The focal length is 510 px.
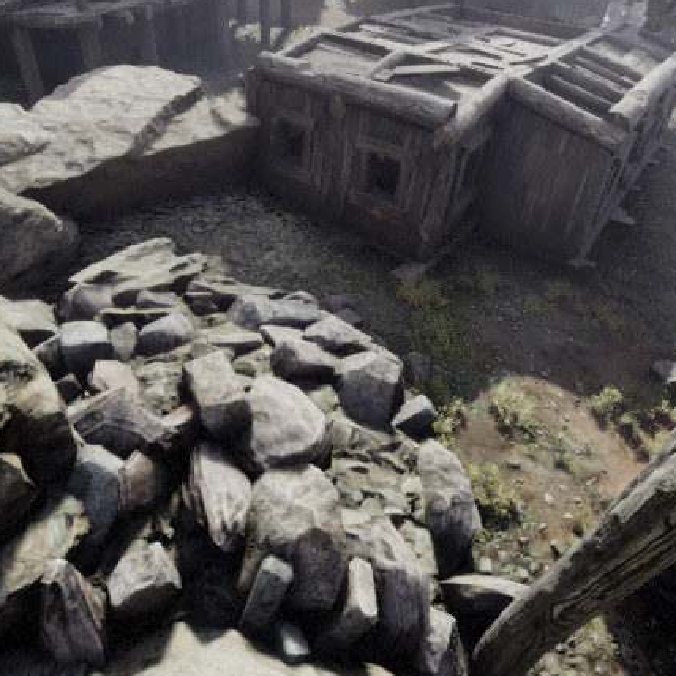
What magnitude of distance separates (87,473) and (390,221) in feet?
23.3

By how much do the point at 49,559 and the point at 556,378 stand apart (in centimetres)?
744

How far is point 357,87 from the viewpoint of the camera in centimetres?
899

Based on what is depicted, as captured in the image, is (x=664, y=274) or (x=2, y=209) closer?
(x=2, y=209)

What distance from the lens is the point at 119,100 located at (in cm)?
980

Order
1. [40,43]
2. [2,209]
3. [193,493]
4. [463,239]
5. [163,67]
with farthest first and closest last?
[163,67] > [40,43] > [463,239] > [2,209] > [193,493]

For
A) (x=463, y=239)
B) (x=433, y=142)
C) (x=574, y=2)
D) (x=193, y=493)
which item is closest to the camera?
(x=193, y=493)

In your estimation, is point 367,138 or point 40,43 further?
point 40,43

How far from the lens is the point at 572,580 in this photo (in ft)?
12.7

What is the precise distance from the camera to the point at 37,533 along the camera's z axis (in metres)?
4.42

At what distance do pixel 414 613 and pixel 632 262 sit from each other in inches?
395

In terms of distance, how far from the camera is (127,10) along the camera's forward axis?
38.3 ft

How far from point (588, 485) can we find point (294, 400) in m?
4.13

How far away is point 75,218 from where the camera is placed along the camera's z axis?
920cm

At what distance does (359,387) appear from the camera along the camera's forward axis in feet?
21.0

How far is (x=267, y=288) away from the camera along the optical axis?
9.05 meters

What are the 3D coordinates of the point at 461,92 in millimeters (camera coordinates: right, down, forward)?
(2390, -4780, 9498)

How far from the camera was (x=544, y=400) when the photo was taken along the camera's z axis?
8.12 meters

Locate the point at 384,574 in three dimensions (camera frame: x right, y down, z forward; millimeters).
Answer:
(423, 2177, 4947)

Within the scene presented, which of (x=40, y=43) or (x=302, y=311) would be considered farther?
(x=40, y=43)

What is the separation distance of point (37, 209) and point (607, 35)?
15.0m

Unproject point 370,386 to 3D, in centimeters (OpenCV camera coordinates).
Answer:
(39, 57, 641)

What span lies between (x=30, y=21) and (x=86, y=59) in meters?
1.57
